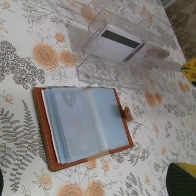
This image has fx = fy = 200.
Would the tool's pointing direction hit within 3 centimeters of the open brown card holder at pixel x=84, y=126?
No
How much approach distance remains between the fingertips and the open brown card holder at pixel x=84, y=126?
Approximately 0.159 meters.
